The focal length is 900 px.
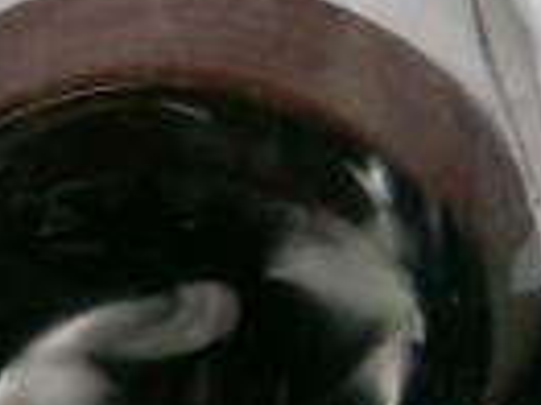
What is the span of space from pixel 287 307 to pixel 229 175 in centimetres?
1.1

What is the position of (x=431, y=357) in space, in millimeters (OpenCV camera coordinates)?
(13, 13, 74)

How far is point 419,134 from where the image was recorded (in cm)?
7.4

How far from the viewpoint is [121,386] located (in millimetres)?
68

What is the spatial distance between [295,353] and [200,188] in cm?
1.5

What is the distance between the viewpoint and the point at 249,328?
69 mm

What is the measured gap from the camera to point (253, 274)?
0.228 feet

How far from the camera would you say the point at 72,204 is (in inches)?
2.75

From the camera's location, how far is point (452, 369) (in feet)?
0.249

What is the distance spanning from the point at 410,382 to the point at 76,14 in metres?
0.040

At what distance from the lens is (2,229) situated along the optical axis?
70 millimetres

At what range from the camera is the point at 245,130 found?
7.1 cm

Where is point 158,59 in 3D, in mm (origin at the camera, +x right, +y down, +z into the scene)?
(-9, -11, 71)

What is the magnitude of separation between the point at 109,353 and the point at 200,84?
0.072ft

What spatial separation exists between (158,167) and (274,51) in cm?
1.3

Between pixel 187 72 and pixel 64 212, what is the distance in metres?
0.015

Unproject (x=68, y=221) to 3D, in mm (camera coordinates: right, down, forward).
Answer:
(-16, 1, 70)

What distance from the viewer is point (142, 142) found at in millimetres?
70
